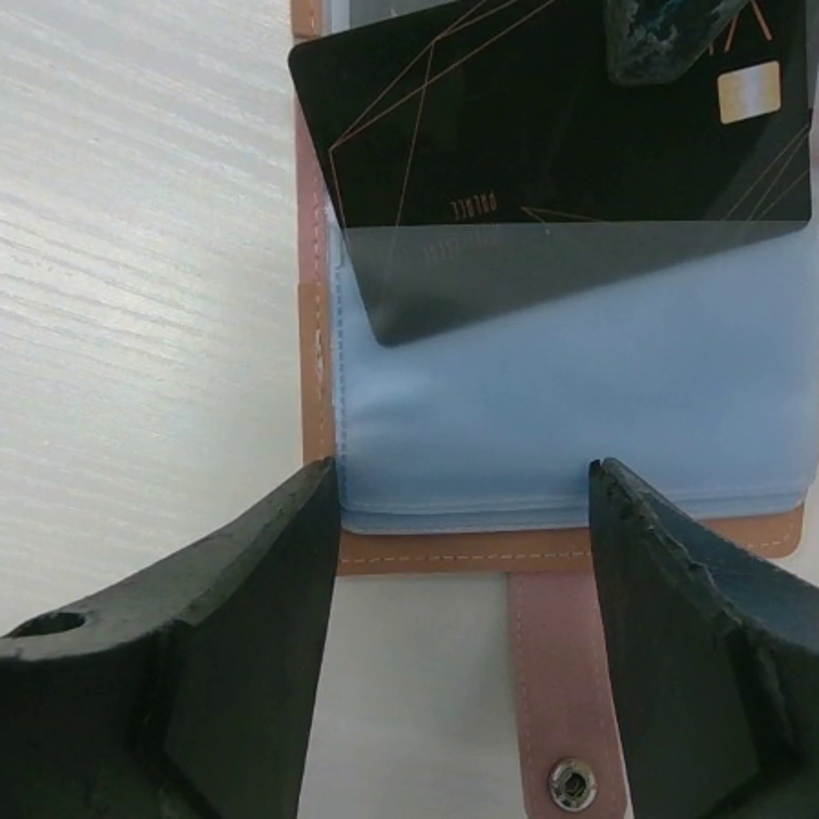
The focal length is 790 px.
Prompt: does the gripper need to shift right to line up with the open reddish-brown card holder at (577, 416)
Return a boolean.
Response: True

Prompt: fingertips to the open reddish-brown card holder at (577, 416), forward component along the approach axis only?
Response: 0.8 cm

